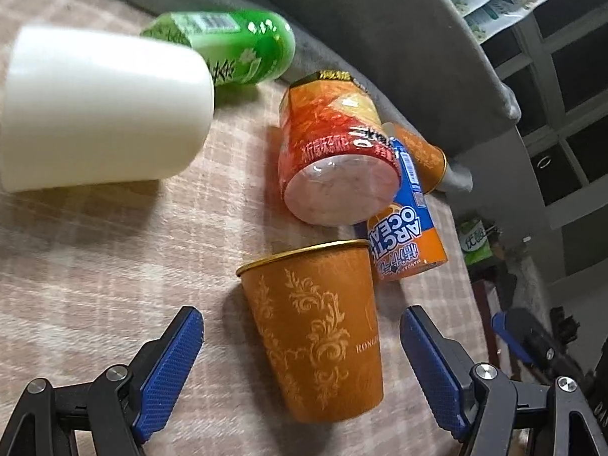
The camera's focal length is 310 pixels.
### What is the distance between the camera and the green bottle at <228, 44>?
~16.9 cm

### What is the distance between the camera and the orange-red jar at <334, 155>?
~17.3 cm

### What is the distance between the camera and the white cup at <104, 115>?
~9.1 cm

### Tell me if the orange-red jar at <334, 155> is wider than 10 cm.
no

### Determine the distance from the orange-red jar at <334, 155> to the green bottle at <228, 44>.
~10.1 cm

